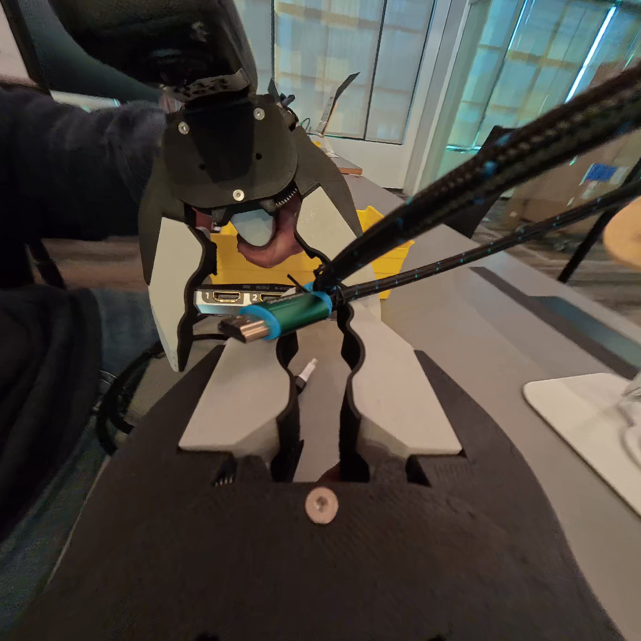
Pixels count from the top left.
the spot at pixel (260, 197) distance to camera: 0.148 meters
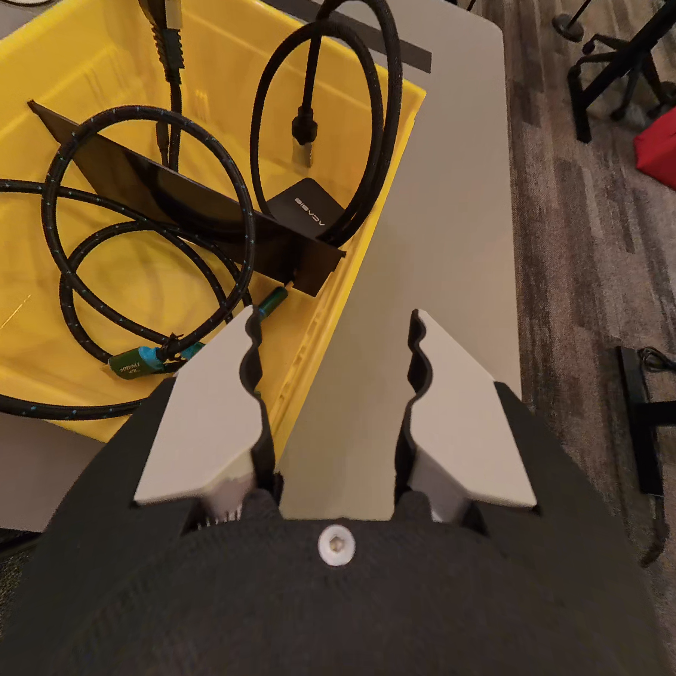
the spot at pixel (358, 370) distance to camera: 0.253 meters
